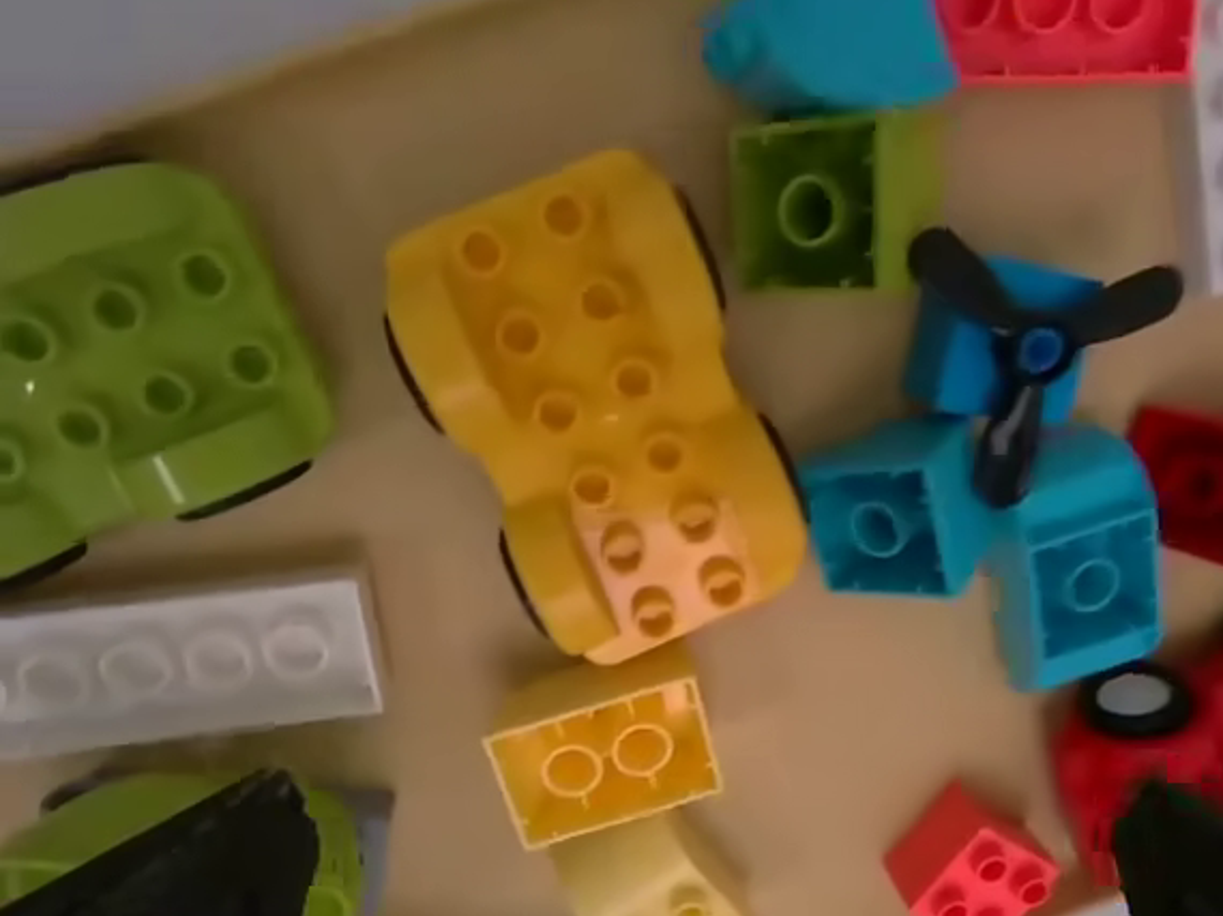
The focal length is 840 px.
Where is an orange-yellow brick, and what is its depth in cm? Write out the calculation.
Position in the image: (606, 751)
Endpoints: (497, 776), (704, 713)
Size in the image = √((704 − 497)² + (776 − 713)²) = 216 px
Physical size ≈ 4.8 cm
Distance from the camera = focal length × physical size ÷ size in the image = 840 × 4.8 ÷ 216 = 18.7 cm
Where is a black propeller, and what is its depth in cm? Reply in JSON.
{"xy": [1018, 348], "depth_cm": 17.0}
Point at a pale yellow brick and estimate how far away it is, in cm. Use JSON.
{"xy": [655, 906], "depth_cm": 20.8}
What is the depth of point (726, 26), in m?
0.14
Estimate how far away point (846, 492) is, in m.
0.19
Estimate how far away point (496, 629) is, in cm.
20.0
